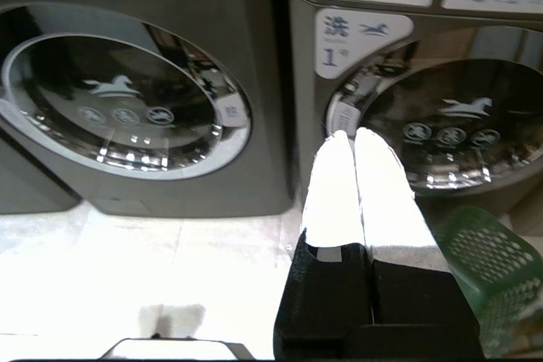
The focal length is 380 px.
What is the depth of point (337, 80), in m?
0.693
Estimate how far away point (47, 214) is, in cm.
126.0
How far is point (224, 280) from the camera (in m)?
1.169
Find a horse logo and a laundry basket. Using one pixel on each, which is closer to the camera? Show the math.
Horse logo: at (471, 110), depth ≈ 75.0 cm
Laundry basket: at (497, 266), depth ≈ 106.2 cm
Depths: 75.0 < 106.2
Closer to the camera: horse logo
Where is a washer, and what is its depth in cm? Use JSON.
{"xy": [476, 49], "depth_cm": 61.4}
